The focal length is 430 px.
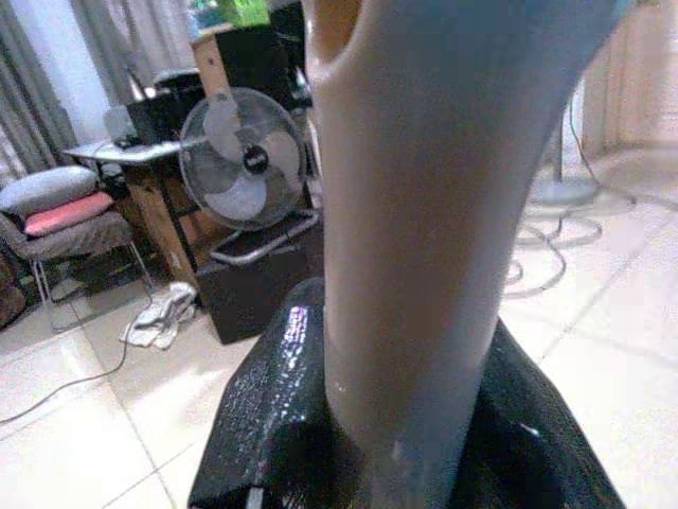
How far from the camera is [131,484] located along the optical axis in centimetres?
103.2

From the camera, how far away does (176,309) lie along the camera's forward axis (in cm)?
157.7

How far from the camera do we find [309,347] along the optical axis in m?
0.063

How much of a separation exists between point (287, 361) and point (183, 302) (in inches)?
65.14

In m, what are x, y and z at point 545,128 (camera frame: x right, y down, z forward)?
(0.024, -0.015, 0.051)

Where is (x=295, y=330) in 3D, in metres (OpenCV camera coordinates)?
(-0.007, 0.011, 0.066)

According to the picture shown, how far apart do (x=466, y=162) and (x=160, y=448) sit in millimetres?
1264

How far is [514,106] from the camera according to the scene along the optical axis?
0.155ft

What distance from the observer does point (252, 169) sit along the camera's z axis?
130.8 centimetres

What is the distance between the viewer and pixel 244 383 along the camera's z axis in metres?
0.062

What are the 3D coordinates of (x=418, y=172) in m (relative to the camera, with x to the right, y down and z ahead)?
(0.009, -0.010, 0.050)

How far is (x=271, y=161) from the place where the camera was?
1.353 metres

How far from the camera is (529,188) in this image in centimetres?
5.6

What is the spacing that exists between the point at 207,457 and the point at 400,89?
0.053 meters

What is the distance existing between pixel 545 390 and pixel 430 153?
38 mm

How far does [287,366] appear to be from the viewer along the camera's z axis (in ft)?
0.200

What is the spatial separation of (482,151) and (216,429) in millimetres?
51
